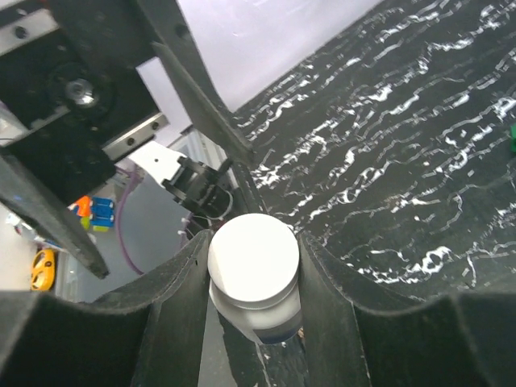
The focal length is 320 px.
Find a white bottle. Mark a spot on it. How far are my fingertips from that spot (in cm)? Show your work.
Where the fingertips would meet: pixel (255, 238), depth ≈ 14.9 cm
White bottle: pixel (253, 255), depth ≈ 13.1 cm
Ahead = object depth - fingertip depth = 13.1 - 14.9 = -1.8 cm
Right of the fingertips ≈ -0.1 cm
Down from the fingertips ≈ 0.5 cm
Total distance = sqrt(ahead^2 + right^2 + down^2) = sqrt((-1.8)^2 + (-0.1)^2 + 0.5^2) = 1.9 cm
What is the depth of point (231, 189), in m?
0.67
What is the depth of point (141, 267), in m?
0.70
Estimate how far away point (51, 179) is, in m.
0.18
